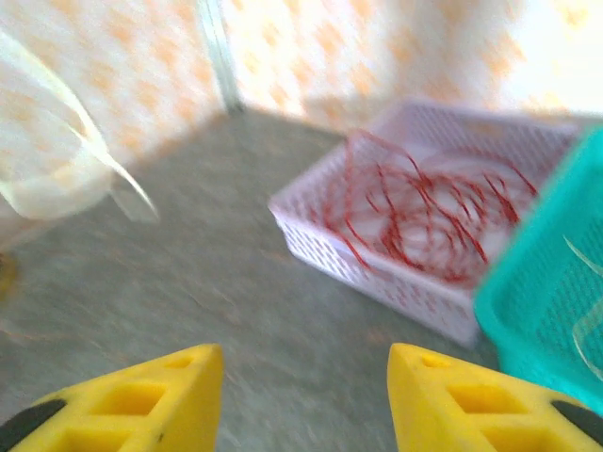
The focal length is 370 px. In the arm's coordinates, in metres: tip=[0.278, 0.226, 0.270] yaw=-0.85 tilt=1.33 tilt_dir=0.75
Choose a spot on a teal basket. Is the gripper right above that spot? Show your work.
Teal basket: at (539, 291)
Spot straight below the gripper: below the picture
Error right in the picture ≈ 0.211 m
Error up in the picture ≈ 0.192 m
Picture right, in the arm's axes = (cos(yaw), sin(yaw)) = (cos(-0.85), sin(-0.85)) = (0.660, -0.751)
Picture up, in the arm's axes = (-sin(yaw), cos(yaw)) = (0.751, 0.660)
Move = error right × picture right + error up × picture up = 0.211 × (0.660, -0.751) + 0.192 × (0.751, 0.660) = (0.283, -0.032) m
New position = tip + move = (0.278, 0.226) + (0.283, -0.032) = (0.561, 0.194) m
Length of the move = √(0.283² + (-0.032)²) = 0.285 m
Lined up (within 0.02 m)? 0.285 ≥ 0.02, so no
